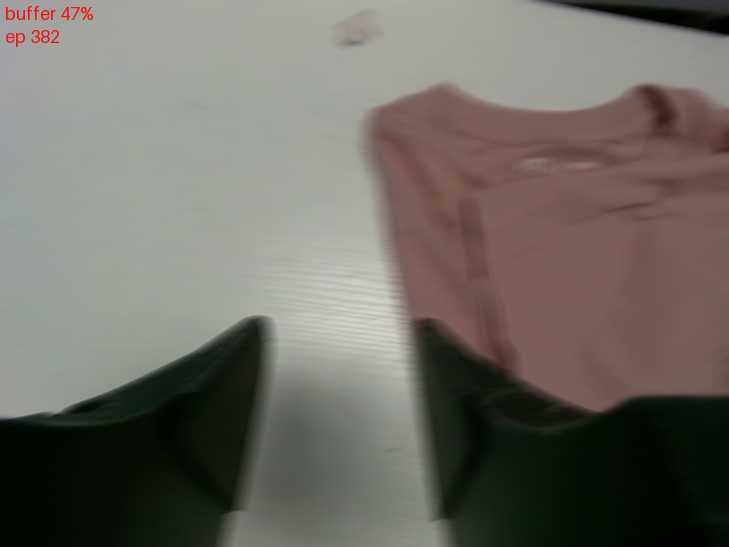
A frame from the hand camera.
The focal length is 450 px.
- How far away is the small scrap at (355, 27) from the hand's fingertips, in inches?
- roughly 9.9 inches
